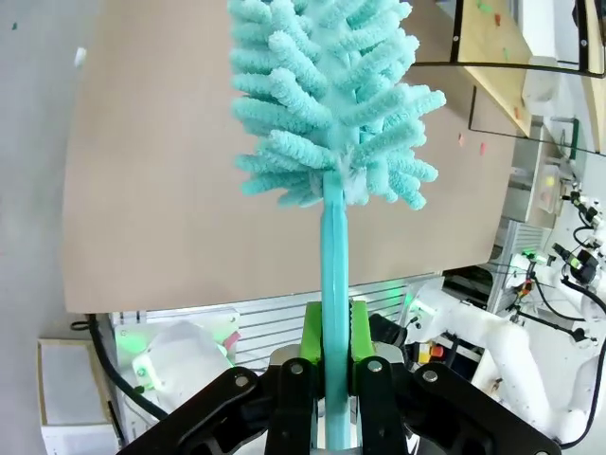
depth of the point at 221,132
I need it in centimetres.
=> 39.0 cm
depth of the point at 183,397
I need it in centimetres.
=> 47.3 cm
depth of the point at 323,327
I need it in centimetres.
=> 11.6 cm
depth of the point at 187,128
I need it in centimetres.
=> 36.2 cm
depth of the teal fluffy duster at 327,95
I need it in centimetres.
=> 11.4 cm
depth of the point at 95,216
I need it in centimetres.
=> 32.2 cm
